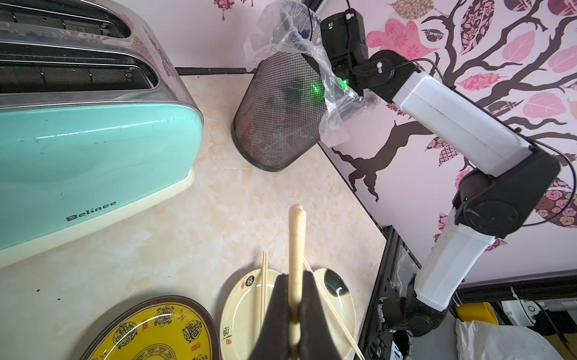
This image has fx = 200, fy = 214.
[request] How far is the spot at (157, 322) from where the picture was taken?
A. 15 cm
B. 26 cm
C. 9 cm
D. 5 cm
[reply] B. 26 cm
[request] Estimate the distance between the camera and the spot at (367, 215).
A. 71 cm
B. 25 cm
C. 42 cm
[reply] A. 71 cm
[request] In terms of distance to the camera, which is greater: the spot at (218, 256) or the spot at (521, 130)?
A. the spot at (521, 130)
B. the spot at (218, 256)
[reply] A. the spot at (521, 130)
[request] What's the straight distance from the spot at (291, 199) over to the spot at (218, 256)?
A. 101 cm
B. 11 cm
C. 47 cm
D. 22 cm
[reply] D. 22 cm
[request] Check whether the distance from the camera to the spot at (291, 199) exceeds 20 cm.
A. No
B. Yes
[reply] B. Yes
